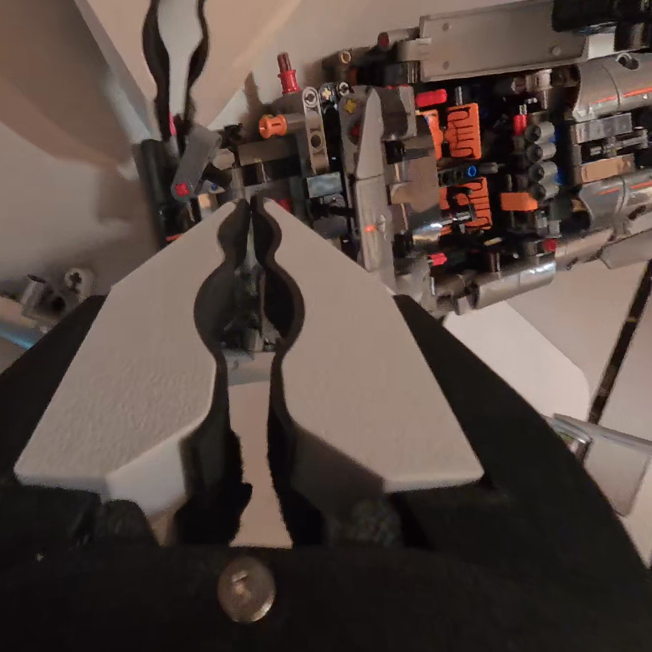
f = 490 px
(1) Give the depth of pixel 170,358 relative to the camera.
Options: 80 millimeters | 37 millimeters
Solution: 80 millimeters
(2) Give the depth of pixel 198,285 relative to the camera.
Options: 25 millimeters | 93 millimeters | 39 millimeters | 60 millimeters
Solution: 93 millimeters
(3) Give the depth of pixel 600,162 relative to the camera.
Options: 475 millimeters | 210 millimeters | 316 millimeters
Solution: 210 millimeters
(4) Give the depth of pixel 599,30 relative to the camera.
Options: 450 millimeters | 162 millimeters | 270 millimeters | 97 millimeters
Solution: 162 millimeters
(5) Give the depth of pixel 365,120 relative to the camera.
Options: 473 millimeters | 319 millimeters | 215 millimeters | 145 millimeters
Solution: 145 millimeters
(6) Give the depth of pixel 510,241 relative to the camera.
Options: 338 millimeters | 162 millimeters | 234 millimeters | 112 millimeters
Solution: 234 millimeters
